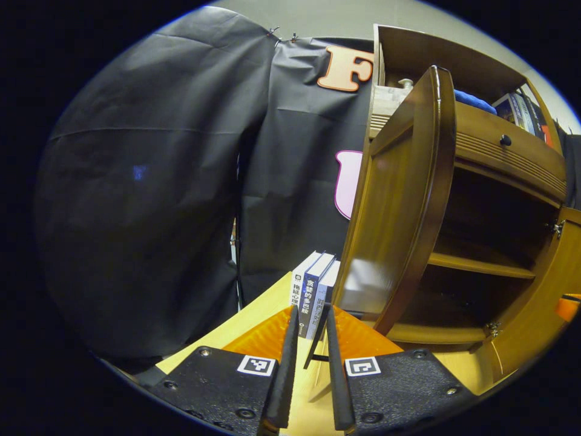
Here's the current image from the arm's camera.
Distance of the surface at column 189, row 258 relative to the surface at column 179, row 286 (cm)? 13 centimeters
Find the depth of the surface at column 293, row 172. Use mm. 665 millimeters
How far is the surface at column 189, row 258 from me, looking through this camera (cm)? 56 centimeters
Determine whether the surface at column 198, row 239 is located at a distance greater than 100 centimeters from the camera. no
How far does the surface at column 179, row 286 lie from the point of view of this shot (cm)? 55 centimeters
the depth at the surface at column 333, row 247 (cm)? 77 centimeters
